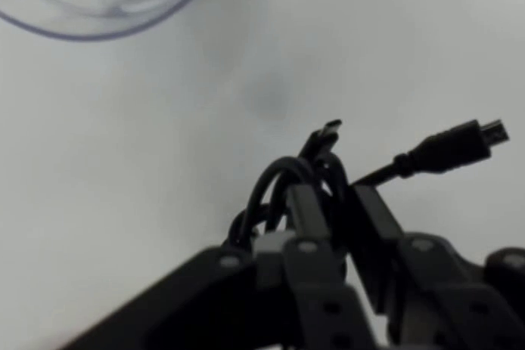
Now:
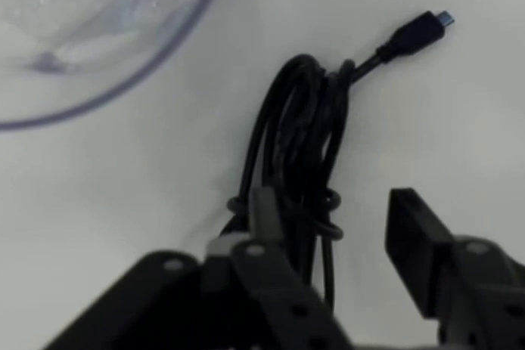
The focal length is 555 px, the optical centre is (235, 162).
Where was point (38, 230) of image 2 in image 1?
[87, 182]
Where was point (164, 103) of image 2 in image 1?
[191, 71]
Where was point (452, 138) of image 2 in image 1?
[424, 95]
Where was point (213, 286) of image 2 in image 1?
on the gripper
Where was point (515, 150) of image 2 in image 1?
[476, 104]
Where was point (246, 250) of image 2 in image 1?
on the gripper
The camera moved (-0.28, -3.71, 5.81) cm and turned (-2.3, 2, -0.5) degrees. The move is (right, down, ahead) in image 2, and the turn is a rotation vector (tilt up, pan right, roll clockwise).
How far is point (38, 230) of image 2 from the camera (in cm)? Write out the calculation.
Same point in image 1: (87, 182)
Lens distortion: small
Corrected for the turn = (87, 182) rotated by (2.3, -2, 0.5) degrees = (66, 158)
Shift in y = 158 − 230 = -72 px
Pixels from centre = 158 − 162 = -4 px
Depth = (focal length × move down − pixels from centre × move ahead) ÷ shift = (555 × (-3.71) − (-4) × 5.81) ÷ (-72) = (-2059.05 − (-23.24)) ÷ (-72) = -2035.81 ÷ (-72) = 28.3 cm
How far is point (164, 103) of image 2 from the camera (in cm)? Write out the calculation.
Same point in image 1: (191, 71)
Lens distortion: small
Corrected for the turn = (191, 71) rotated by (2.3, -2, 0.5) degrees = (172, 47)
Shift in y = 47 − 103 = -56 px
Pixels from centre = 47 − 162 = -115 px
Depth = (focal length × move down − pixels from centre × move ahead) ÷ shift = (555 × (-3.71) − (-115) × 5.81) ÷ (-56) = (-2059.05 − (-668.15)) ÷ (-56) = -1390.9 ÷ (-56) = 24.8 cm
